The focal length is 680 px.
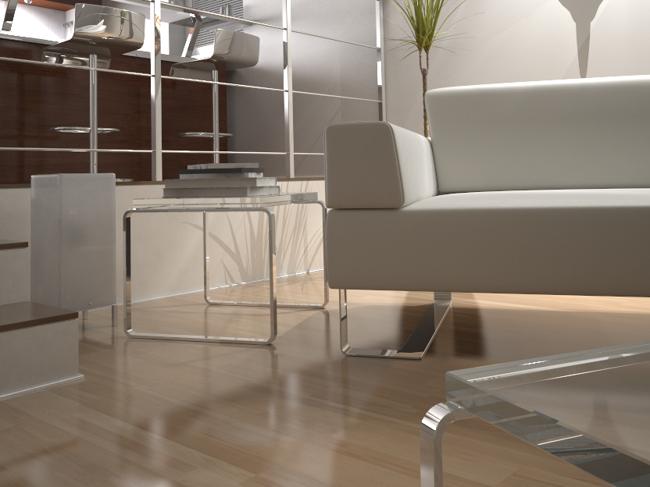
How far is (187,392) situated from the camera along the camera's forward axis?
4.94 ft

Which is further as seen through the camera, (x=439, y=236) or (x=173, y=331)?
(x=173, y=331)

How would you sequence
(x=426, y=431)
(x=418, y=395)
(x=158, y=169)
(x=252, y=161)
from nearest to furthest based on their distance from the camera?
1. (x=426, y=431)
2. (x=418, y=395)
3. (x=158, y=169)
4. (x=252, y=161)

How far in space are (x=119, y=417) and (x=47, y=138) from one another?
265cm

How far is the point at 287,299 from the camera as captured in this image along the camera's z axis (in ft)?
8.55

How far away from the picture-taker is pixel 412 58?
11.9 feet

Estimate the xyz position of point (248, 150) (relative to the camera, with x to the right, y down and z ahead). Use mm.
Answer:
(-516, -623, 4542)

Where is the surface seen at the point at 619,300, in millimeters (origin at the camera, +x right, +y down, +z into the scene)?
(1023, 191, 2461)

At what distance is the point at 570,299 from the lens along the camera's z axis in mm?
2493

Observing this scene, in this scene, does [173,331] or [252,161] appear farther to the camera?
[252,161]

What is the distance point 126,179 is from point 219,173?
1.47 m

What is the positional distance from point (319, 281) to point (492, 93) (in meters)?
1.24

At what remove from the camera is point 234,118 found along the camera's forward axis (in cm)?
460

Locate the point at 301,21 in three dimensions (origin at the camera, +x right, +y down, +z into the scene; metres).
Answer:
(-0.14, -1.38, 4.13)

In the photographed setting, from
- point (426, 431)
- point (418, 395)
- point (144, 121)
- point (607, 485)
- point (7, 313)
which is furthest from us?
point (144, 121)

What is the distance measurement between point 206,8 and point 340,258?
3.87 m

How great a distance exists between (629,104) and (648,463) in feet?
5.71

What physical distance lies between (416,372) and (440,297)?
0.87 meters

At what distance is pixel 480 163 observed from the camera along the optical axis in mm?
2094

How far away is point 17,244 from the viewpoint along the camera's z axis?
1746 mm

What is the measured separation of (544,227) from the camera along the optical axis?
4.86ft

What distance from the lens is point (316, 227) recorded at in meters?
3.35
